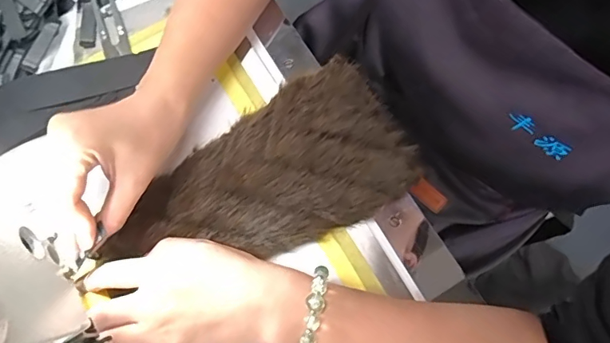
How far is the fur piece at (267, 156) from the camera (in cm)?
34.5
